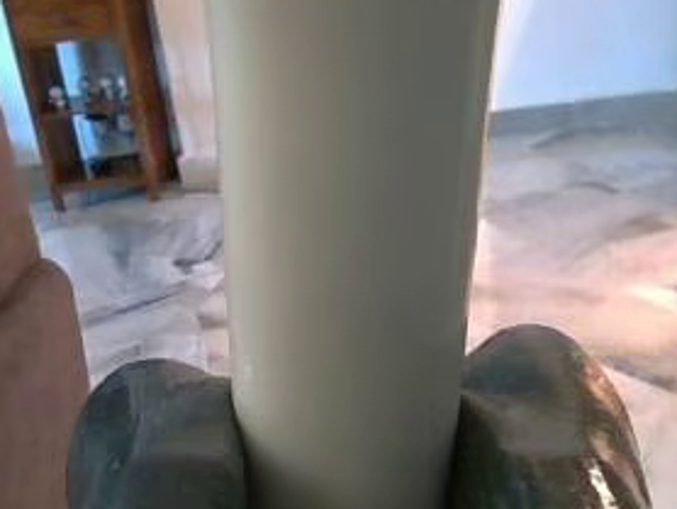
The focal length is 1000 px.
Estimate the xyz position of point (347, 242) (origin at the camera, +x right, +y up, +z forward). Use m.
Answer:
(0.001, 0.001, 0.074)

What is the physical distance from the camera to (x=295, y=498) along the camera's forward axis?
0.273 feet

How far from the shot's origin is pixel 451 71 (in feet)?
0.234

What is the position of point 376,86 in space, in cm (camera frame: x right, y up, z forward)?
(0.2, 1.1, 6.9)

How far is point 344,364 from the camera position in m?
0.078

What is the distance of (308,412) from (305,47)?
0.096 ft

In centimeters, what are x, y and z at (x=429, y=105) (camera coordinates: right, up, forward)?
(0.6, 1.0, 7.2)

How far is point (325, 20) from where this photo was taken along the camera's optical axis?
6.7 cm

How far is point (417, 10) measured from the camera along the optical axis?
0.068 meters

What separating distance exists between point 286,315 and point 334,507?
18mm

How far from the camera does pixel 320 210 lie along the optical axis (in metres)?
0.073

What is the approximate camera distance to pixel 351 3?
67 millimetres

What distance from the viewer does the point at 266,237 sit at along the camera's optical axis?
76mm

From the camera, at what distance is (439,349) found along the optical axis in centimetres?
8.1
